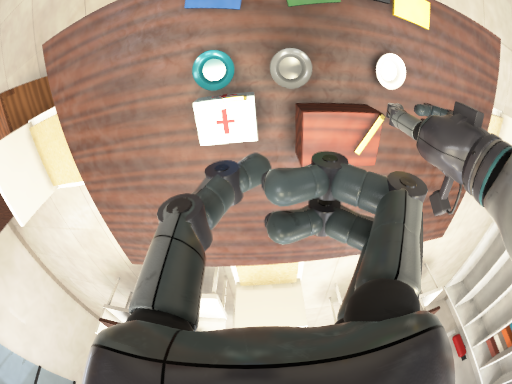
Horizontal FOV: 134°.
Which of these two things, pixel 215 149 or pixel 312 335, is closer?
pixel 312 335

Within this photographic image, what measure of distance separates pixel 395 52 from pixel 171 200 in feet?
2.091

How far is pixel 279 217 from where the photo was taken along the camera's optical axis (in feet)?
0.314

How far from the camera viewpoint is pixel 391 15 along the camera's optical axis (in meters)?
0.351

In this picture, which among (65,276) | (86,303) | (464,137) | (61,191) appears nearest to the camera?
(464,137)

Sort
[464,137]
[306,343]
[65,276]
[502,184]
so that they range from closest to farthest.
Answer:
[306,343], [502,184], [464,137], [65,276]

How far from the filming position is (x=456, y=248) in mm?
2238

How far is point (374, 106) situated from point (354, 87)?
8.3 centimetres

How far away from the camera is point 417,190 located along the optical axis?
6.4cm

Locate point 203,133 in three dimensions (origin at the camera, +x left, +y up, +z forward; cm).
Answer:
(12.4, 13.8, 49.3)

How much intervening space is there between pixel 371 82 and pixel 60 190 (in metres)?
2.513

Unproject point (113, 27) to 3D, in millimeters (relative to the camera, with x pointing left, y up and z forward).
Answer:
(367, 423, 362)

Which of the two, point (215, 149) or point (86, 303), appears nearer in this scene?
point (215, 149)

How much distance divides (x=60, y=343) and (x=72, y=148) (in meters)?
4.704

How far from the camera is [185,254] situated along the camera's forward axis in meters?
0.066

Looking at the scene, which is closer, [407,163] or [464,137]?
[464,137]

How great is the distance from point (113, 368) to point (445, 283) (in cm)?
515.2

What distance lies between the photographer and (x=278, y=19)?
1.275 feet

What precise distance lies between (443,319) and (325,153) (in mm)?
5990

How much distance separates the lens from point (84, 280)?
256.8cm

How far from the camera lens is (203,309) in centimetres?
171.3

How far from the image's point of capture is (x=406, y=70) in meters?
0.435

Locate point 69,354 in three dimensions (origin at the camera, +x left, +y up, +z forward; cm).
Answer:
(374.4, -326.2, 232.6)
